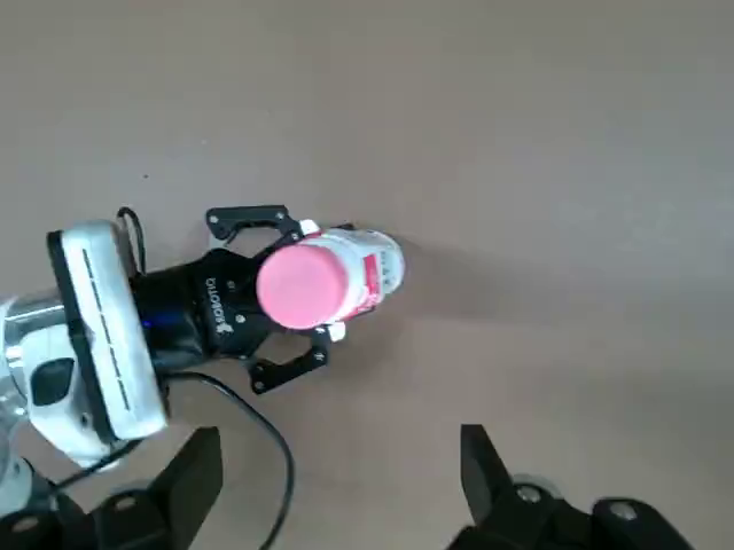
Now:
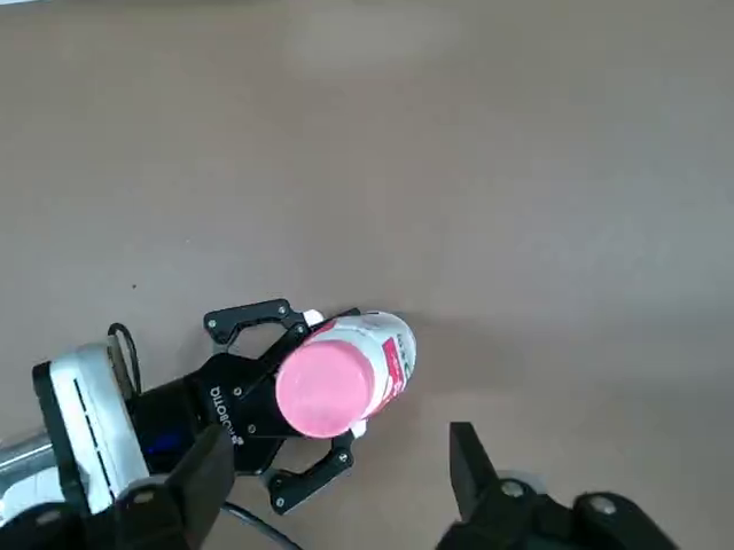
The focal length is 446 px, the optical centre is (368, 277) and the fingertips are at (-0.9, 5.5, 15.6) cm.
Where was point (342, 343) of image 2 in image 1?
[323, 249]
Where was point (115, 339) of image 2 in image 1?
[123, 222]
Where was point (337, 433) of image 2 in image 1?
[307, 328]
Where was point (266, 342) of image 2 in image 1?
[262, 243]
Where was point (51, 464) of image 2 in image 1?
[62, 321]
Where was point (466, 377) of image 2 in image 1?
[448, 304]
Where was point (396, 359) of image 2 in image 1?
[375, 273]
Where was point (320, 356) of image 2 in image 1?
[300, 257]
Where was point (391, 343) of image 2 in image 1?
[373, 258]
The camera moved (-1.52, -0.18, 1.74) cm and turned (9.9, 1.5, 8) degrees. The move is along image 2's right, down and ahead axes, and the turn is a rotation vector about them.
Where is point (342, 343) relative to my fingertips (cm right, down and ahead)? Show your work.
Same point in image 1: (323, 249)
Lens distortion: small
With the camera's turn undone = (323, 249) rotated by (-9.9, -1.5, -8) degrees = (313, 334)
Parallax in x = 313 - 342 = -29 px
Pixels from centre = 313 - 368 = -55 px
Depth = (focal length × move right - pixels from centre × move ahead) / parallax = (446 × (-1.52) - (-55) × 1.74) / (-29) = (-677.92 - (-95.7)) / (-29) = -582.22 / (-29) = 20.1 cm
Right of the camera = (x - centre x) × depth / focal length = (342 - 368) × 20.1 / 446 = -1.2 cm
Down from the camera = (y - centre y) × depth / focal length = (343 - 277) × 20.1 / 446 = 3.0 cm
From the fingertips = (right, down, depth) - fingertips = (-1.2, 3.0, 20.1) - (-0.9, 5.5, 15.6) = (-0.3, -2.5, 4.5) cm
Would the fingertips close on that exact spot? no
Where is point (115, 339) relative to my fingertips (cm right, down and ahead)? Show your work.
Same point in image 1: (123, 222)
Lens distortion: small
With the camera's turn undone = (123, 222) rotated by (-9.9, -1.5, -8) degrees = (108, 335)
Parallax in x = 108 - 115 = -7 px, too small to triangulate
Depth by eye ≈ 30.5 cm
Right of the camera ≈ -17.5 cm
Down from the camera ≈ 4.3 cm
From the fingertips = (right, down, depth) - fingertips = (-17.5, 4.3, 30.5) - (-0.9, 5.5, 15.6) = (-16.6, -1.2, 14.9) cm
Would the fingertips close on that exact spot? no
